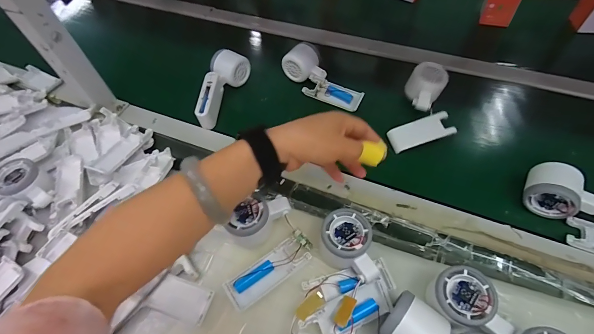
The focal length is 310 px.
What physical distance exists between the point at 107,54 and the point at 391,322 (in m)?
0.87

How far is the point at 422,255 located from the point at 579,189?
0.677 feet

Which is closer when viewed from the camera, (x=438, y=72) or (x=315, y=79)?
(x=438, y=72)

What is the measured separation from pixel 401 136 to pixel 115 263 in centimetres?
41.6

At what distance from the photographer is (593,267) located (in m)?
0.38

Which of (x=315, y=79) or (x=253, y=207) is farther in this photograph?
(x=315, y=79)

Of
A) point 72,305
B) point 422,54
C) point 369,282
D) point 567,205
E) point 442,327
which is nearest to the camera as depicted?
point 72,305

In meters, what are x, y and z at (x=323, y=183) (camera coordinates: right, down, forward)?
(0.039, 0.025, 0.469)

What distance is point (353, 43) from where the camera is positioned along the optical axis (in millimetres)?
683

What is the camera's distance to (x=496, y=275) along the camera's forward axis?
15.14 inches

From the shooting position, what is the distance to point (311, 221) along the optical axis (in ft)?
1.41

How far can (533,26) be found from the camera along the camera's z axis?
30.52 inches

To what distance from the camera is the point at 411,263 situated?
1.297ft

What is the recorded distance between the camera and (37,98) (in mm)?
568

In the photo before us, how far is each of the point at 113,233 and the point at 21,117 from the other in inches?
18.02

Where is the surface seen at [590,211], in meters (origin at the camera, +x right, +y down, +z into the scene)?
(0.372, 0.057, 0.399)

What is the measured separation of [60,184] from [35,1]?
0.26 meters

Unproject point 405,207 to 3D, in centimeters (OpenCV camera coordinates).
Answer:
(15.3, 5.6, 44.1)

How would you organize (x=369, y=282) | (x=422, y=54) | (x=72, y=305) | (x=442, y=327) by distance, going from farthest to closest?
(x=422, y=54) > (x=369, y=282) > (x=442, y=327) > (x=72, y=305)

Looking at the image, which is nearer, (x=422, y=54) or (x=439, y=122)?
(x=439, y=122)

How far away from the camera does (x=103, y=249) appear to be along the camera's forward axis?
9.68 inches

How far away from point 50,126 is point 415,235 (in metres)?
0.61

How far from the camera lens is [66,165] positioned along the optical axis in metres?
0.48
